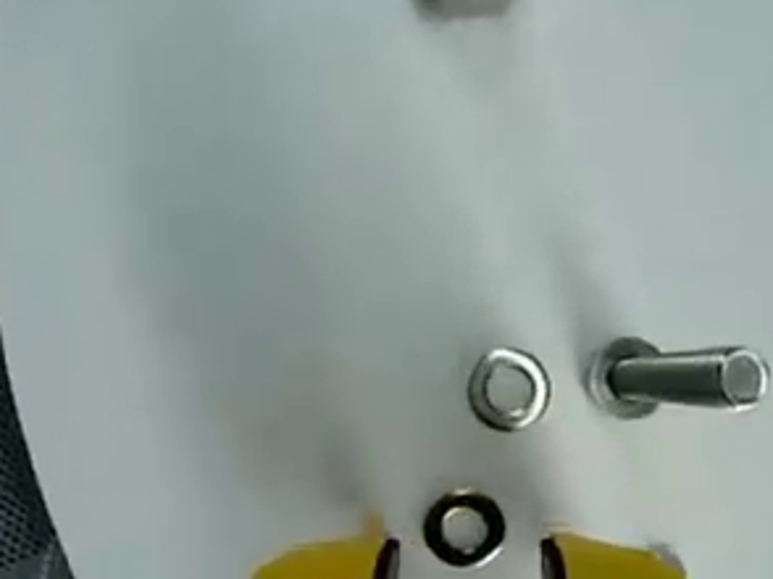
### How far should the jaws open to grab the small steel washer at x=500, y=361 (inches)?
0.7 inches

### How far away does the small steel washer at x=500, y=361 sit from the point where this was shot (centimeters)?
12.7 centimeters

